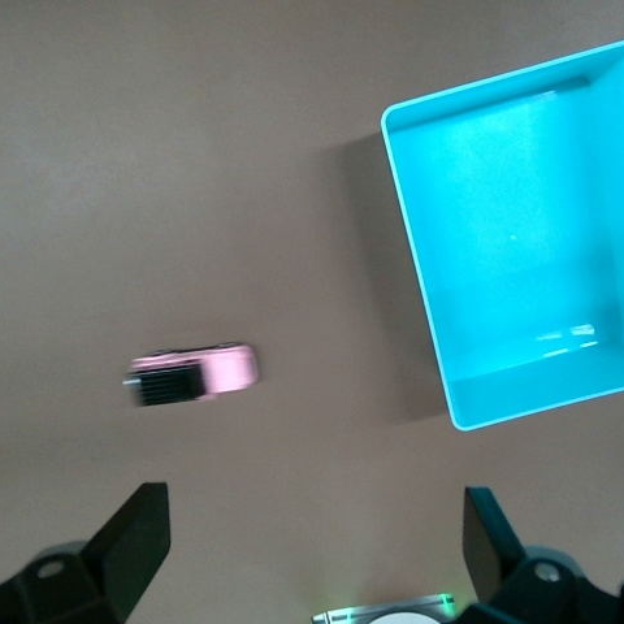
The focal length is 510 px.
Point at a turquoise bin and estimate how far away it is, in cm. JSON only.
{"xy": [531, 178], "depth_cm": 54.8}
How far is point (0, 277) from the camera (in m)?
0.568
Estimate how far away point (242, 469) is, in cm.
63.1
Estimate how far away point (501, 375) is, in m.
0.588
